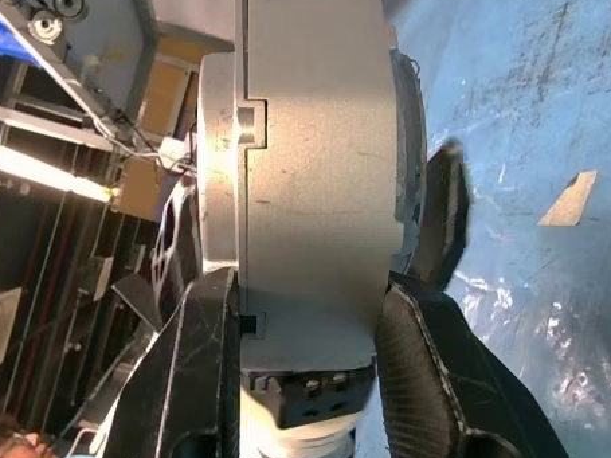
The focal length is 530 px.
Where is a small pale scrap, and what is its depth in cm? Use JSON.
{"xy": [566, 212], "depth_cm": 22.5}
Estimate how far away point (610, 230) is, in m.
0.20
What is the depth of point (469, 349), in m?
0.07
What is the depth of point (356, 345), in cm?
9.9
